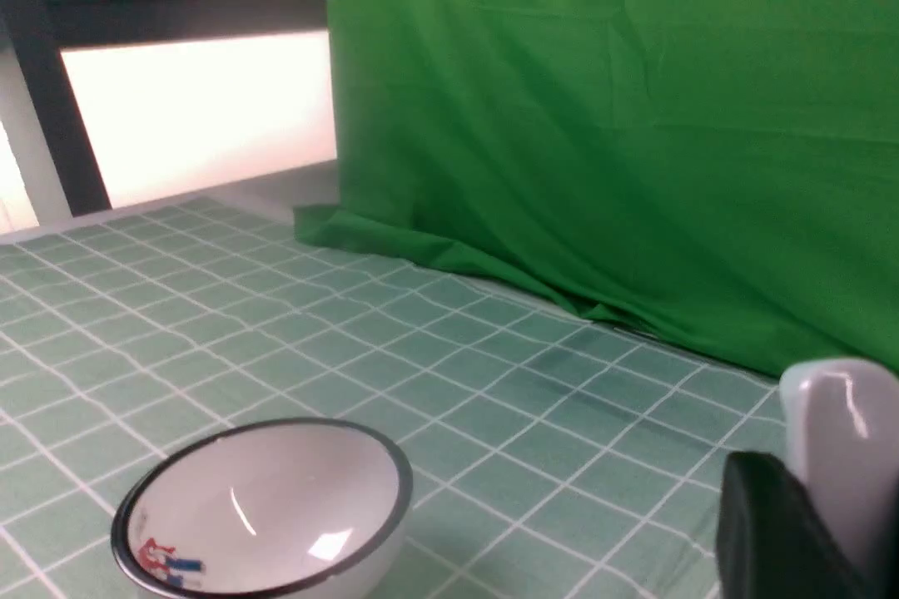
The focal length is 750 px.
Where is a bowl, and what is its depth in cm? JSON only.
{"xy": [264, 517], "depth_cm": 33.3}
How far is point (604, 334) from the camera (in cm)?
54.9
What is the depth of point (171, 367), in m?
0.503
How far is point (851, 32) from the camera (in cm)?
41.6
